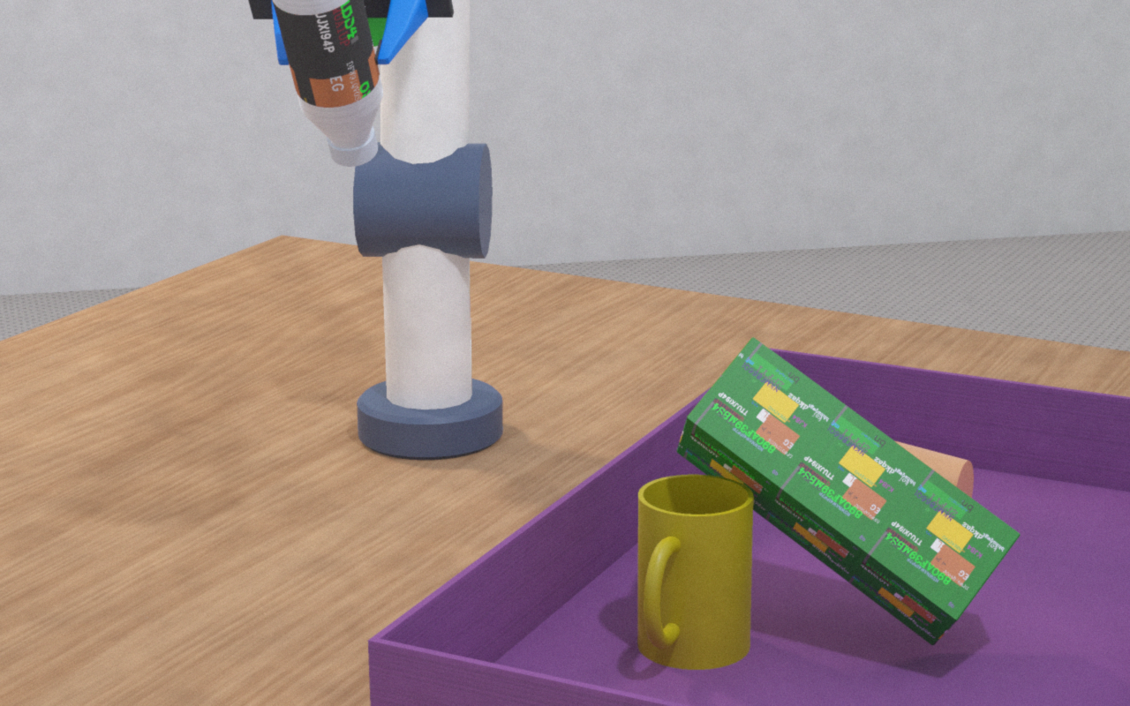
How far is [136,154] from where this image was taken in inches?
183.59

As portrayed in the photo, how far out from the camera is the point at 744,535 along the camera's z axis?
1294 mm

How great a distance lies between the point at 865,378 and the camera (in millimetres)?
1655

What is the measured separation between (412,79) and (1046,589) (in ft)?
1.974

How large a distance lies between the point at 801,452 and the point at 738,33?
3.645 metres

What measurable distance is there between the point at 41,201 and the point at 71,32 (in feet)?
1.240

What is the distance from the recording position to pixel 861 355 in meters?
1.918

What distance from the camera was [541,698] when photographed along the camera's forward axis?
3.733 ft

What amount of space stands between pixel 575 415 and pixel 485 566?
1.605 feet

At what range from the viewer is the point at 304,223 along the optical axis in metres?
4.780

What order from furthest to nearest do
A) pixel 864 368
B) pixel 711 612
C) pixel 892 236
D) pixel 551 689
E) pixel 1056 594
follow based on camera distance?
pixel 892 236, pixel 864 368, pixel 1056 594, pixel 711 612, pixel 551 689

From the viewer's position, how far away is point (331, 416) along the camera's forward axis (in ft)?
5.797

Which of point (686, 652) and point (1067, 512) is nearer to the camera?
point (686, 652)

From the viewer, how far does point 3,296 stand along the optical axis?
469.1 cm

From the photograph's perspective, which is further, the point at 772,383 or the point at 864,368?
the point at 864,368

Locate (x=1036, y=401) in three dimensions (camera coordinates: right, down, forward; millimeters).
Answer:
(353, 37, 1598)

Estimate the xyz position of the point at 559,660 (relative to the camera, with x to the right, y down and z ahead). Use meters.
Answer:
(-0.004, 0.190, 1.318)
